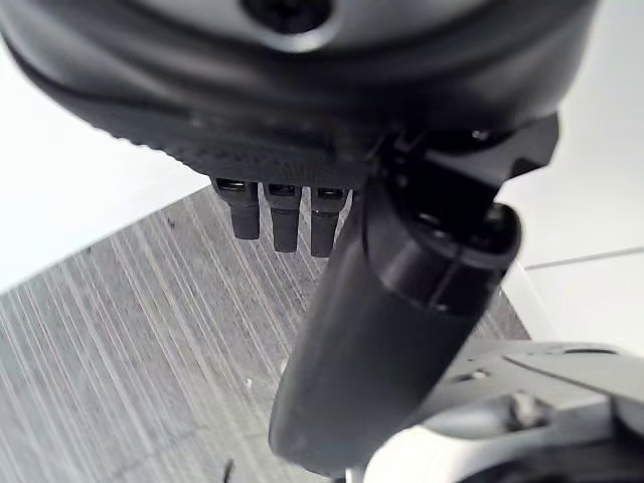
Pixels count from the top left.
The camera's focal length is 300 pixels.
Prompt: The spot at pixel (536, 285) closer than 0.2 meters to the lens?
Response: nope

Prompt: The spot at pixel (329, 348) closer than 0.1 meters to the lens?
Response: yep

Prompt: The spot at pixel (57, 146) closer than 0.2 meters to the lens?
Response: nope

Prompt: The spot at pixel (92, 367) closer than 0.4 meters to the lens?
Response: nope

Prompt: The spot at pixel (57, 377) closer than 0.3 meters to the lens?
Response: nope

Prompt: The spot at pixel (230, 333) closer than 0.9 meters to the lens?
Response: yep

